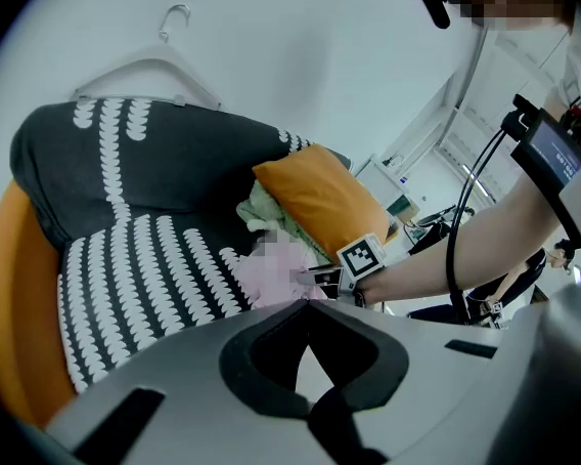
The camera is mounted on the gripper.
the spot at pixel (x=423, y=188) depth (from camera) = 131 in
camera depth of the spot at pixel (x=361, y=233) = 17 in
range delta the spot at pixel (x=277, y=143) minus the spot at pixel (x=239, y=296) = 7 in
